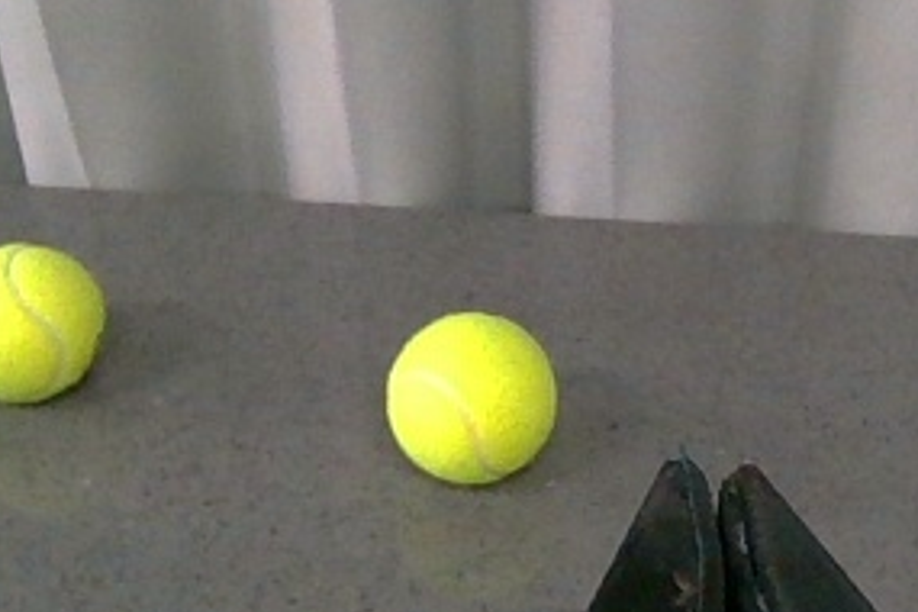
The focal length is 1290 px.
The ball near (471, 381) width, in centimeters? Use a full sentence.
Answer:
The width of the ball near (471, 381) is 6.6 cm.
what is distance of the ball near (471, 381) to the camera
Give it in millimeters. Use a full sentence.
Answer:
The depth of the ball near (471, 381) is 498 mm.
